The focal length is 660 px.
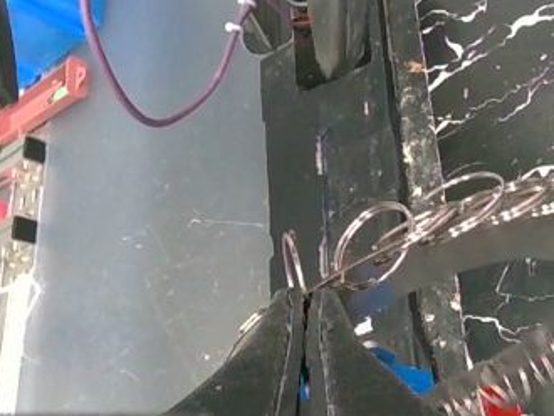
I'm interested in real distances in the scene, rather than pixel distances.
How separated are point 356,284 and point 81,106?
0.728m

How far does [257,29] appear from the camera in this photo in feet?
1.999

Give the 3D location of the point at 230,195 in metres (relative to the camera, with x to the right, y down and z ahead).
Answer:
(-0.039, -0.011, 0.572)

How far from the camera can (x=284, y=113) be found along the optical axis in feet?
1.811

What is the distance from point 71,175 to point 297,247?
1.281ft

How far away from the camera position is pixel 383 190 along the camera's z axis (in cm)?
46.4

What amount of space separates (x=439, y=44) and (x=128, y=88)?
1.320 ft

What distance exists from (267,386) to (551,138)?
34.2 cm

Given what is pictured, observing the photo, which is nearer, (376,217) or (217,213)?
(376,217)

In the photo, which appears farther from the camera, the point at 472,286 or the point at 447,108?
the point at 447,108

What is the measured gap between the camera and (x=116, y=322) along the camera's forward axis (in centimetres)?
63.7

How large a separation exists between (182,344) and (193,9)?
1.155ft

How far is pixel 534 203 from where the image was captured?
0.469 feet

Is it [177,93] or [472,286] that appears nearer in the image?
[472,286]

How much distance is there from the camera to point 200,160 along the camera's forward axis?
61.5 centimetres

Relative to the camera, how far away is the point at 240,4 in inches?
25.21

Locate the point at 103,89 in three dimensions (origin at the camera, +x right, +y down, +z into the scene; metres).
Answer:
(-0.203, -0.139, 0.787)

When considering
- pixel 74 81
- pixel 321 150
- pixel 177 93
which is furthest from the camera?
pixel 74 81

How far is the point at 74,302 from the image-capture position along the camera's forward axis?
27.56 inches

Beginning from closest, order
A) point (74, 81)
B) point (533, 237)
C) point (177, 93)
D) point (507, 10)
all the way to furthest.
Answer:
point (533, 237)
point (507, 10)
point (177, 93)
point (74, 81)

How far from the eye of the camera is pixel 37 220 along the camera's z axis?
815mm

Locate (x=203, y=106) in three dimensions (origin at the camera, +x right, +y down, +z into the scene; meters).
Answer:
(-0.069, -0.097, 0.636)

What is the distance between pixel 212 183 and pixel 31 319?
1.019 feet
